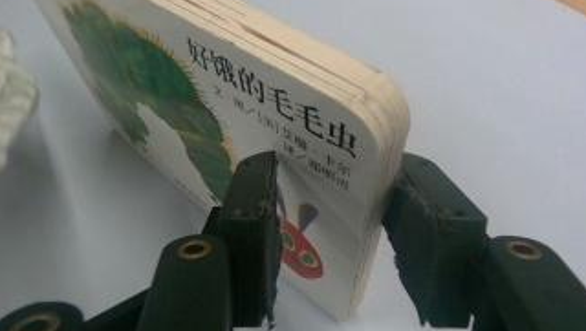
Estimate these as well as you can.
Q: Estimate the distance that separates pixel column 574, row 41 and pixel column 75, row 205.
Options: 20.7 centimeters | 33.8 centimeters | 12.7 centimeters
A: 33.8 centimeters
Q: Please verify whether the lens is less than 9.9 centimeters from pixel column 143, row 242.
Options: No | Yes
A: No
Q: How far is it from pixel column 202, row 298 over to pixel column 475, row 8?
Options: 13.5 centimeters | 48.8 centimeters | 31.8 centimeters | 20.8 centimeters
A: 31.8 centimeters
